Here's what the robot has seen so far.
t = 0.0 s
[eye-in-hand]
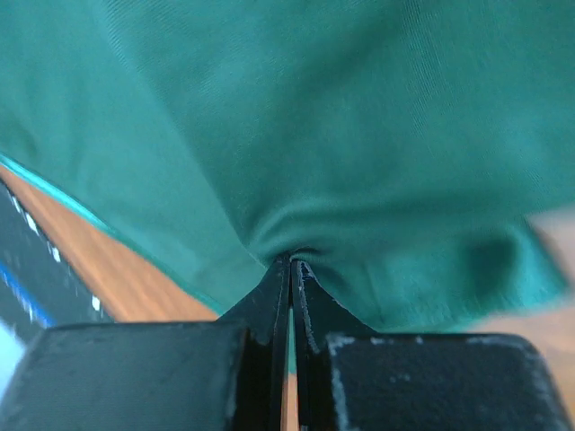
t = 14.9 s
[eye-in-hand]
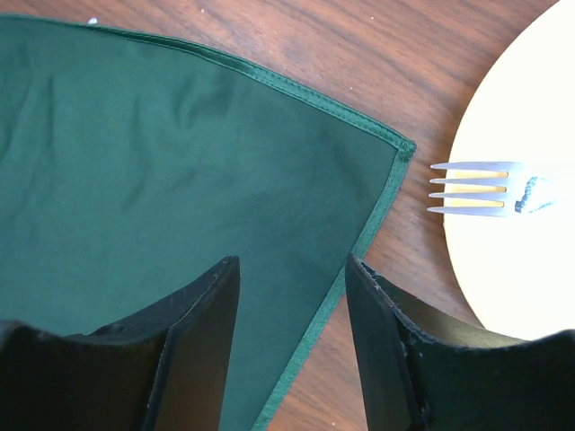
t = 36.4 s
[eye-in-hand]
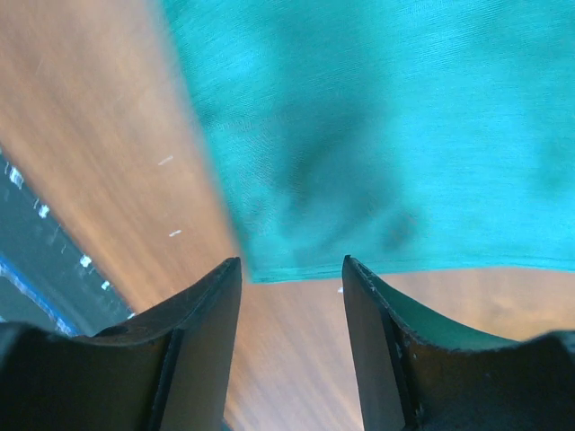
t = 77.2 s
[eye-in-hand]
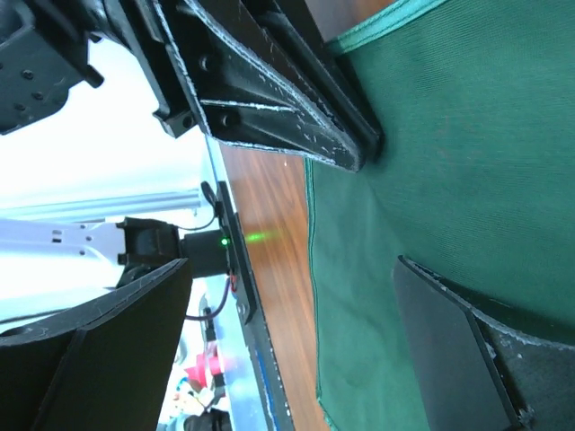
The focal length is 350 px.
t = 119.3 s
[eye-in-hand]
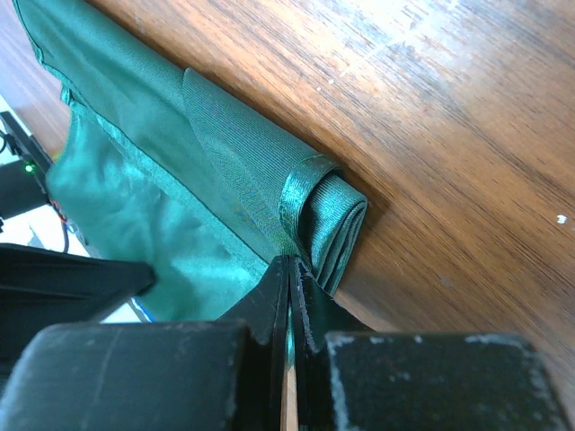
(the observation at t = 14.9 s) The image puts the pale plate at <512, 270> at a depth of 17.7 cm.
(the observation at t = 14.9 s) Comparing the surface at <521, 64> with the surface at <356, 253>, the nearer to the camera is the surface at <521, 64>.
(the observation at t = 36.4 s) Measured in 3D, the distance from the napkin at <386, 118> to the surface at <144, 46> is 11.1 cm.
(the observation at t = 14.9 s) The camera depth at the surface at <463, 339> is 6.4 cm.
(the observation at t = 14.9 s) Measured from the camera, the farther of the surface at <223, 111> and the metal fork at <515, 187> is the surface at <223, 111>.
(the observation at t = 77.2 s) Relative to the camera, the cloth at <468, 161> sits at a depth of 11.3 cm.
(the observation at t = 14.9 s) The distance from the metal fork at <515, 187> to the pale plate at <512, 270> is 4.3 cm.
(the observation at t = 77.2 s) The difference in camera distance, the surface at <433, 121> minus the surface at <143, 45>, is -2.9 cm.
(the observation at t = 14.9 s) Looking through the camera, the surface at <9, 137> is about 22.6 cm away.
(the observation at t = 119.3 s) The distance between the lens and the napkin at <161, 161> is 19.0 cm.
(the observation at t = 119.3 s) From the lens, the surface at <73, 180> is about 26.2 cm away.
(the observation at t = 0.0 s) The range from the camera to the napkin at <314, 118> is 12.4 cm.
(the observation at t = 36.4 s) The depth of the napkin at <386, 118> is 15.8 cm.
